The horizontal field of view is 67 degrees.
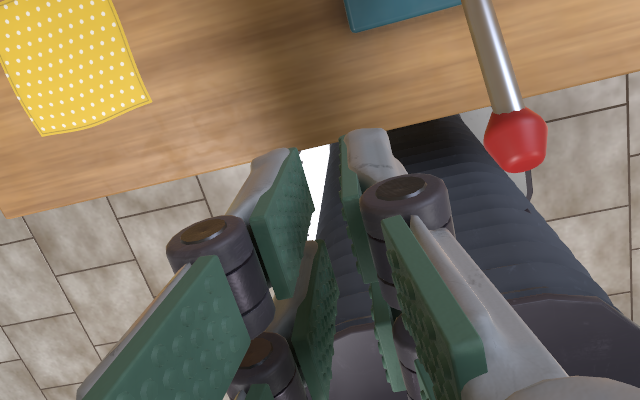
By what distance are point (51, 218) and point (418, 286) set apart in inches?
68.78

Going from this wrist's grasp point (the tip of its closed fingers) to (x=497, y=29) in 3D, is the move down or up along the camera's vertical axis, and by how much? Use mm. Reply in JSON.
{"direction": "up", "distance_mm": 105}

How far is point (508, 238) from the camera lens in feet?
1.63

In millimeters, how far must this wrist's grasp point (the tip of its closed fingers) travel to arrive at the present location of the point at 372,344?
303

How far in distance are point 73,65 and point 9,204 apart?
0.23 meters

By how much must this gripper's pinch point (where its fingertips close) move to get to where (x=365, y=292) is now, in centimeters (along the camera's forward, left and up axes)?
(33.0, -3.9, -7.5)

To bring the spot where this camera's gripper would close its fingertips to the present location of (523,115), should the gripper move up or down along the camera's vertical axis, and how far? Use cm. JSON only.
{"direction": "up", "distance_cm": 5.5}

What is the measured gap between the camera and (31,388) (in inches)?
73.95

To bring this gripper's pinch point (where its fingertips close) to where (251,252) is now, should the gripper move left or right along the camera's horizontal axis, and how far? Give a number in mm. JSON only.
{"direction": "left", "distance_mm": 18}

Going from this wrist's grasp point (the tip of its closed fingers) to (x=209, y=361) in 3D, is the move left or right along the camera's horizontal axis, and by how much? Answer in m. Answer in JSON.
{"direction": "left", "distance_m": 0.022}

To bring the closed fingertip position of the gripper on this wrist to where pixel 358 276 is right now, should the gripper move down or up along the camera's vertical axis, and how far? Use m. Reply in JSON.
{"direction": "down", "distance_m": 0.066}

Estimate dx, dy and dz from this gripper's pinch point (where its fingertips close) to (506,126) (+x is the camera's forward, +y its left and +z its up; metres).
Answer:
(0.113, -0.089, 0.049)

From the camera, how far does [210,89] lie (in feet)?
1.88

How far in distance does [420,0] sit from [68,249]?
1.50 m

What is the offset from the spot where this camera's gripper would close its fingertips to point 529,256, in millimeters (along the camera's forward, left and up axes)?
(333, -196, -41)

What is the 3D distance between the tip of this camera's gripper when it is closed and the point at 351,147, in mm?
28

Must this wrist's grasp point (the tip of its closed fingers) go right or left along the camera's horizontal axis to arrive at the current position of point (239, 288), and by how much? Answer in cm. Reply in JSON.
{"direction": "left", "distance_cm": 2.0}

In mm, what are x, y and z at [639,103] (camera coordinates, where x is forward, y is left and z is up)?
(1297, -859, 260)

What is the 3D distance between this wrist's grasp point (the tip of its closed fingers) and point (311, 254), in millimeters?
12

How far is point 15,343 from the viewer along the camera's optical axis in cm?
179.1
